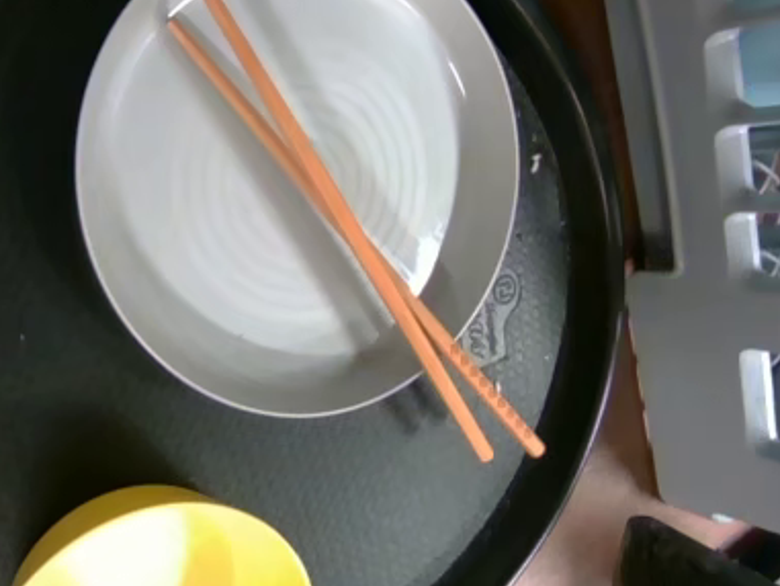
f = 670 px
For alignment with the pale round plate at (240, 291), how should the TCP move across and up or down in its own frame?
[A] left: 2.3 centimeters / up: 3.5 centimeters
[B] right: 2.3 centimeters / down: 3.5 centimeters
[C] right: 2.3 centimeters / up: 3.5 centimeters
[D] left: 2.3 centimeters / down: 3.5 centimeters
D
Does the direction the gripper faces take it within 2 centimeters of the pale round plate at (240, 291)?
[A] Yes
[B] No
B
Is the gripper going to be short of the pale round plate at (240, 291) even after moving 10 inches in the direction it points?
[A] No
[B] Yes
A
